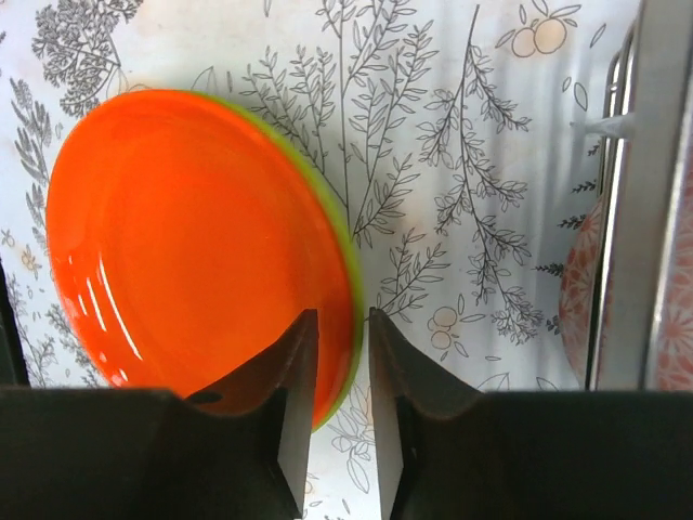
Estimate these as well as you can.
**Distance from camera to pixel (175, 317): does it exceed 0.5 m? (Y/N)**
N.

**Distance from camera to pixel (104, 49): does it exceed 0.4 m? (Y/N)**
N.

**Distance from camera to pixel (22, 329): does it exceed 0.2 m? (Y/N)**
Y.

**Distance from camera to pixel (406, 488): does it exceed 0.04 m? (Y/N)**
Y.

**Distance from camera to pixel (255, 206): does it exceed 0.33 m? (Y/N)**
N.

**Distance from camera to pixel (562, 288): does it exceed 0.37 m? (Y/N)**
N.

**depth from camera for pixel (48, 153)
Report lengths in metres.**
0.206 m.

